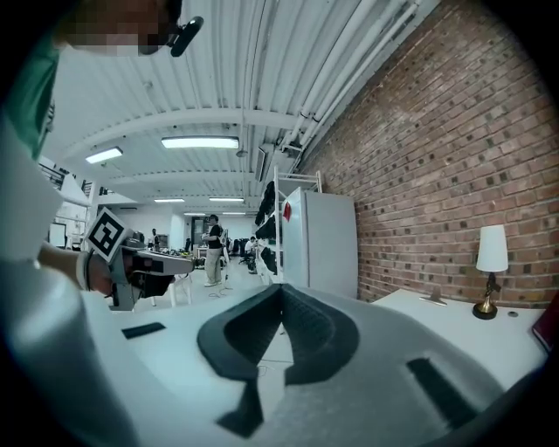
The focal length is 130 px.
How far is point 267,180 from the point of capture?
11.041ft

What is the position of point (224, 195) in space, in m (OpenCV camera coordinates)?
(-1.781, -0.738, 4.019)

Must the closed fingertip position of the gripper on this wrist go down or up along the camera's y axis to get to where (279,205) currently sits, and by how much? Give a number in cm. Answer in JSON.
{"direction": "up", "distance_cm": 21.2}

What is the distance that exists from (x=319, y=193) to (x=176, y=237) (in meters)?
4.96

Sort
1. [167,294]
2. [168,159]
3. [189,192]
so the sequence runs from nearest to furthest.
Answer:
[167,294] → [168,159] → [189,192]

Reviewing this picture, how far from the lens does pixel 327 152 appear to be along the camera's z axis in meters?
1.63

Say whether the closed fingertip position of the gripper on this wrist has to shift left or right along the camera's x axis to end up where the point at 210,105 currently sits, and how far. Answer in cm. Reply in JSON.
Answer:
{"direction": "left", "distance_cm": 98.8}

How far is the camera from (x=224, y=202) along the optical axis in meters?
4.06

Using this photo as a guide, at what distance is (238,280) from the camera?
331.5 cm

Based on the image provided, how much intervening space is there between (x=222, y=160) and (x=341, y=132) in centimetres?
266.9

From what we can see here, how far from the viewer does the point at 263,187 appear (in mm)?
3863

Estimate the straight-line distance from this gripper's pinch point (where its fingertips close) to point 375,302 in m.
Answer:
0.86

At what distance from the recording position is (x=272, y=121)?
1642mm

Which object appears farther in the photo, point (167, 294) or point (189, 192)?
point (189, 192)

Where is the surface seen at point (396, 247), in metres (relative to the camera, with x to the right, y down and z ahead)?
(0.822, 0.204, 0.754)

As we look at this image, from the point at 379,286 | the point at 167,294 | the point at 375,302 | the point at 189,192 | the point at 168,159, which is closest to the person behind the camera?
the point at 375,302

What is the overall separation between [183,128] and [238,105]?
3.706ft

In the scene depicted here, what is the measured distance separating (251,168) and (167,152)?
208.3 cm

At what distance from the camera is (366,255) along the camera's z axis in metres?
1.02

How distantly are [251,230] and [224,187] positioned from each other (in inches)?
65.75

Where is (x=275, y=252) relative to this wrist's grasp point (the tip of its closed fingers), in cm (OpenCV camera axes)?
(-4.8, 32.6, 134.4)

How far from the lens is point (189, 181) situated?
327.1 centimetres

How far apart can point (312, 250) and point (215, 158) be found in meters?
3.07

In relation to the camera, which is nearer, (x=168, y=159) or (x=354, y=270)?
(x=354, y=270)

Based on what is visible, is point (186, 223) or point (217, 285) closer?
point (217, 285)

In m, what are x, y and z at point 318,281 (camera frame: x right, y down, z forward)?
(0.281, 0.466, 0.910)

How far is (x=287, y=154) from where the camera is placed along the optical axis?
222.9cm
